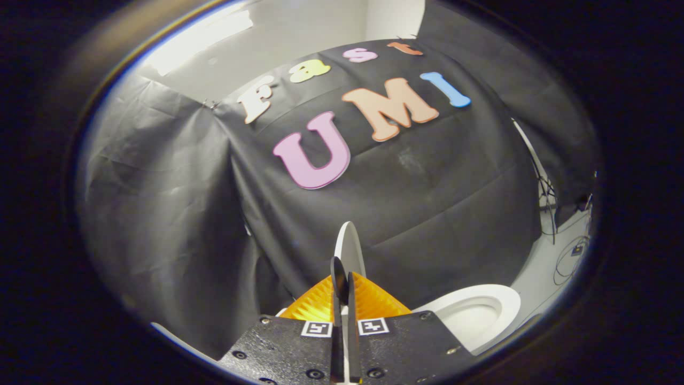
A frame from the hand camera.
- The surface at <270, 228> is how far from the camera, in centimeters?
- 54.1 centimeters
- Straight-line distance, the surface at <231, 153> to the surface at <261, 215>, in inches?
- 13.6 inches
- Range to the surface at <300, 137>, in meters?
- 0.559 meters
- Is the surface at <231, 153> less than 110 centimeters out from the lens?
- yes
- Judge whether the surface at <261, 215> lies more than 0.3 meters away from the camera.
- yes
